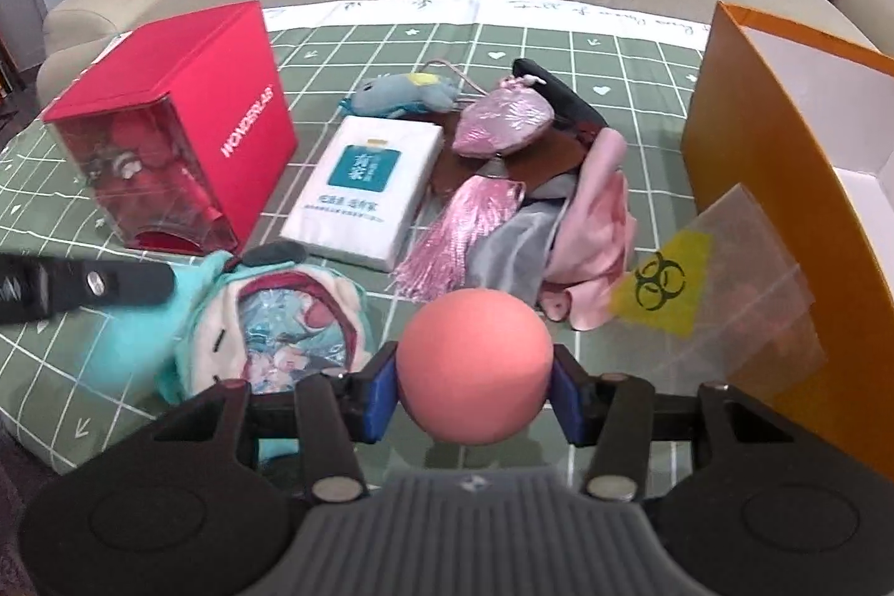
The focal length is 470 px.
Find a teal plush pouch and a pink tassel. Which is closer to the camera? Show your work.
Teal plush pouch: at (259, 329), depth ≈ 18.8 cm
Pink tassel: at (459, 229), depth ≈ 23.8 cm
Depths: 18.8 < 23.8
Answer: teal plush pouch
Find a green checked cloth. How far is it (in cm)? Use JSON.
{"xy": [100, 418], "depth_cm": 18.8}
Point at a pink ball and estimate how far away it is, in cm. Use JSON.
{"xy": [476, 365], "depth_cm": 12.5}
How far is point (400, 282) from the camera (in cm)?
24.7
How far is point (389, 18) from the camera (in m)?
0.51
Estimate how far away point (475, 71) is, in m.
0.41
